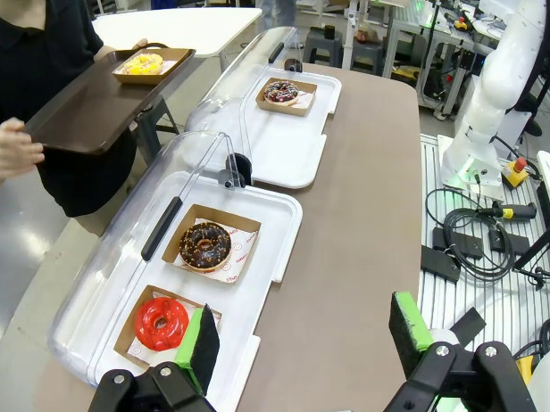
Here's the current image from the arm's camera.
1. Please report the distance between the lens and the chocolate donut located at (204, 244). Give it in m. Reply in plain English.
The depth of the chocolate donut located at (204, 244) is 0.555 metres.
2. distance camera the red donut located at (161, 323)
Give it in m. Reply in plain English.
The z-distance from the camera to the red donut located at (161, 323) is 0.471 metres.
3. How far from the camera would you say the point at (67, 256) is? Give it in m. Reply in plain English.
From the viewpoint of this photo, the point at (67, 256) is 1.495 metres away.
